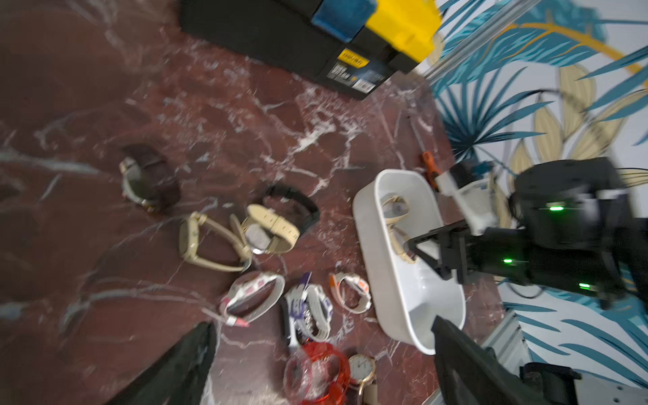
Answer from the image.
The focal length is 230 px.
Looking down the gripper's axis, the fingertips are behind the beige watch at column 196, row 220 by 4.6 inches.
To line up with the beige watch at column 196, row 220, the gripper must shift left.
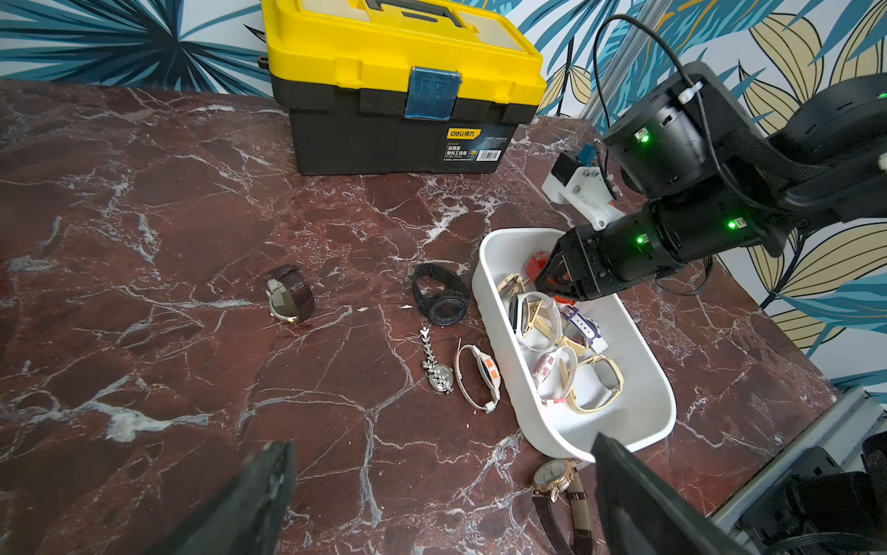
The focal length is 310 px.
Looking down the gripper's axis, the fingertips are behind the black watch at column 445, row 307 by 9.0 inches.
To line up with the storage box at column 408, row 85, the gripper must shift left.
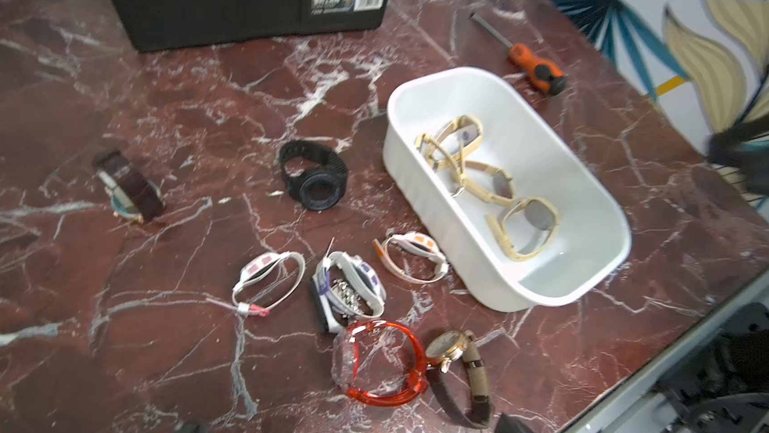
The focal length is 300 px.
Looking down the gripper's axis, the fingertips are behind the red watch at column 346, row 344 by 4.4 inches.
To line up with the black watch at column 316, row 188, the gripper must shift left.
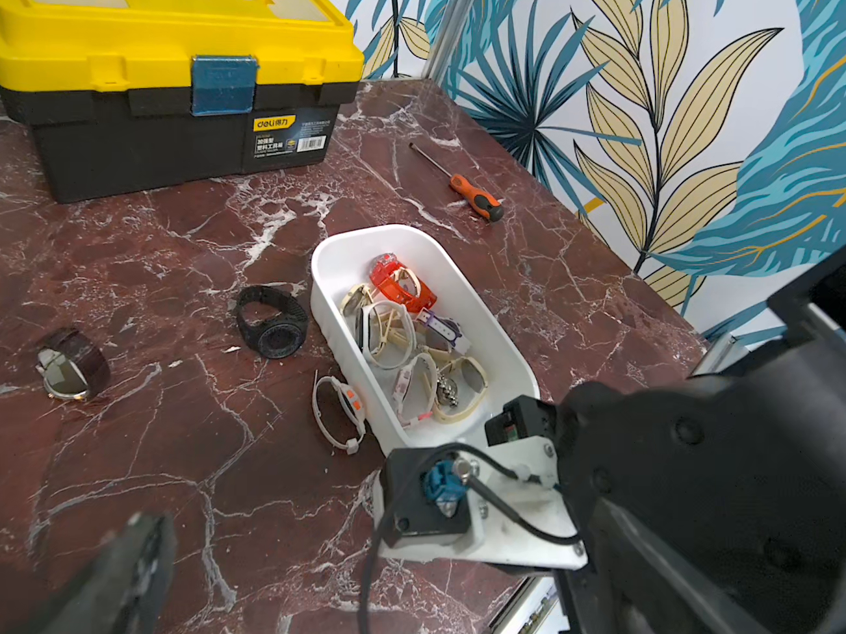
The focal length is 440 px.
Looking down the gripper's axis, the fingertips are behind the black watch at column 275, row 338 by 10.9 inches.
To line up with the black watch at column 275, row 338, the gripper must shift left.
